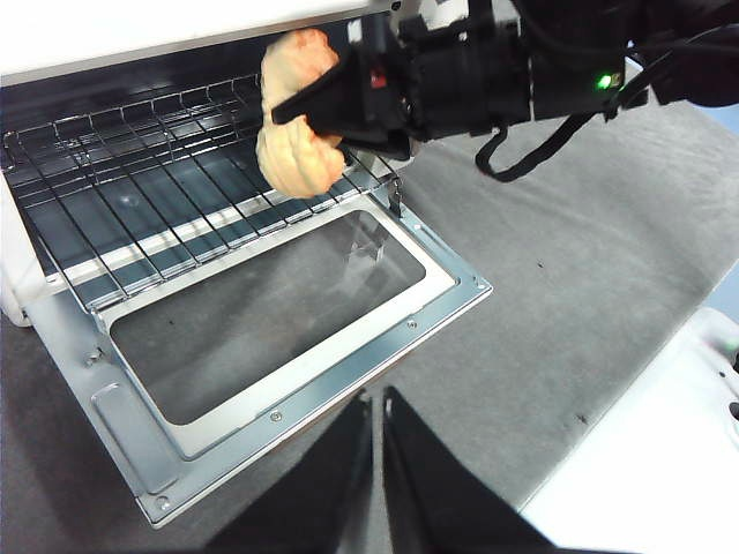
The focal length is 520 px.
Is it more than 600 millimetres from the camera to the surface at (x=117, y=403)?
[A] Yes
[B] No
B
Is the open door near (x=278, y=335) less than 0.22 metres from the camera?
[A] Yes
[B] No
B
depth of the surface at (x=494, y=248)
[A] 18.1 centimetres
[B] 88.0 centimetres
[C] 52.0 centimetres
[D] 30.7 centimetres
C
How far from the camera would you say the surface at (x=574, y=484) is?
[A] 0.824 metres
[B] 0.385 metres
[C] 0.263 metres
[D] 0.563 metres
B
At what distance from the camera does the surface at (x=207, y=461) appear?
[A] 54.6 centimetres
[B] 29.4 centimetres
B
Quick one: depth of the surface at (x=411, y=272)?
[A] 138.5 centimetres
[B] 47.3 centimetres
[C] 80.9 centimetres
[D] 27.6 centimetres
B
